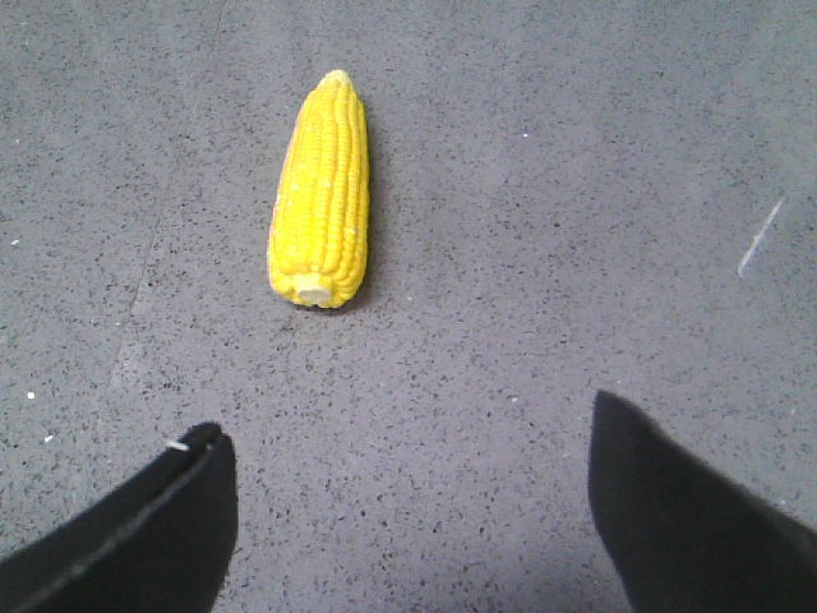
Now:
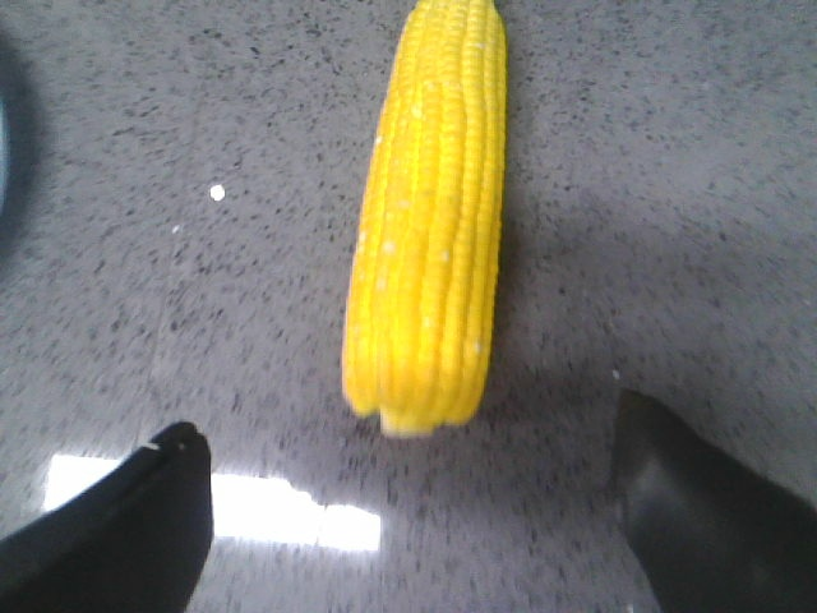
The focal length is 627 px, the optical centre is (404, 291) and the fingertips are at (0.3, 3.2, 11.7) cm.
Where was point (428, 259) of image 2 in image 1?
[318, 187]
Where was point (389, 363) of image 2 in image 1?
[296, 238]
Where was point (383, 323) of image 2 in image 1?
[291, 219]
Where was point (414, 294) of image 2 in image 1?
[310, 203]
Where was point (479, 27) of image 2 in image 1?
[345, 95]
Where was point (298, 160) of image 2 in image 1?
[239, 190]
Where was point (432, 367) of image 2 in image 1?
[323, 237]
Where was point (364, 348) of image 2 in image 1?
[279, 236]
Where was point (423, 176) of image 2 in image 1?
[313, 152]
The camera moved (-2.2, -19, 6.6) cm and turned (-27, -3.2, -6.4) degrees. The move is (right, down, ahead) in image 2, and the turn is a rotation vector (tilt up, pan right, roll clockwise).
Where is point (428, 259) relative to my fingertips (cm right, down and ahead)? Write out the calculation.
Same point in image 1: (318, 187)
Lens distortion: small
With the camera's turn undone = (318, 187) rotated by (27, 3.2, 6.4) degrees = (373, -179)
Parallax in y = -179 - 259 = -438 px
Pixels from centre = -179 - 291 = -470 px
Depth = (focal length * move down - pixels from centre * move ahead) / parallax = (627 * (-19) - (-470) * 6.6) / (-438) = (-11913 - (-3102)) / (-438) = -8811 / (-438) = 20.1 cm
Right of the camera = (x - centre x) * depth / focal length = (428 - 404) * 20.1 / 627 = 0.8 cm
Down from the camera = (y - centre y) * depth / focal length = (259 - 291) * 20.1 / 627 = -1.0 cm
Offset = (right, down, depth) - fingertips = (0.8, -1.0, 20.1) - (0.3, 3.2, 11.7) = (0.5, -4.2, 8.4) cm
Between the fingers? no
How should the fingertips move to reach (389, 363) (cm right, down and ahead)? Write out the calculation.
Same point in image 1: (296, 238)
Lens distortion: small
With the camera's turn undone = (296, 238) rotated by (27, 3.2, 6.4) degrees = (343, -108)
Parallax in y = -108 - 363 = -471 px
Pixels from centre = -108 - 291 = -399 px
Depth = (focal length * move down - pixels from centre * move ahead) / parallax = (627 * (-19) - (-399) * 6.6) / (-471) = (-11913 - (-2633.4)) / (-471) = -9279.6 / (-471) = 19.7 cm
Right of the camera = (x - centre x) * depth / focal length = (389 - 404) * 19.7 / 627 = -0.5 cm
Down from the camera = (y - centre y) * depth / focal length = (363 - 291) * 19.7 / 627 = 2.3 cm
Offset = (right, down, depth) - fingertips = (-0.5, 2.3, 19.7) - (0.3, 3.2, 11.7) = (-0.8, -0.9, 8.0) cm
Between the fingers? no
